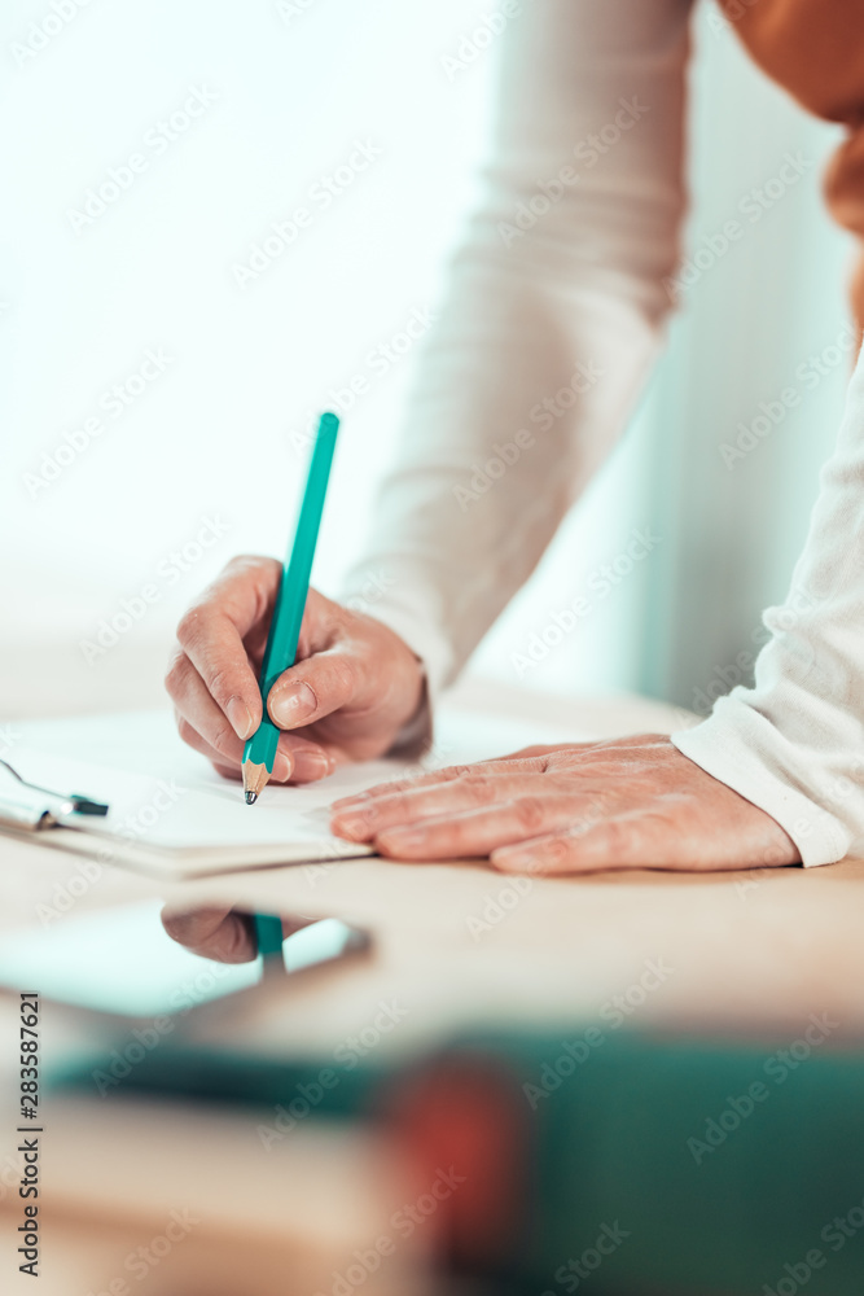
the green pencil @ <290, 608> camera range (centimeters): 69.4
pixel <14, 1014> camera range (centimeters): 47.9
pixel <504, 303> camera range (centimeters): 92.5
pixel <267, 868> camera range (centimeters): 58.0
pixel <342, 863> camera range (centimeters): 59.2
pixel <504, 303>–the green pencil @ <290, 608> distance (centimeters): 29.8
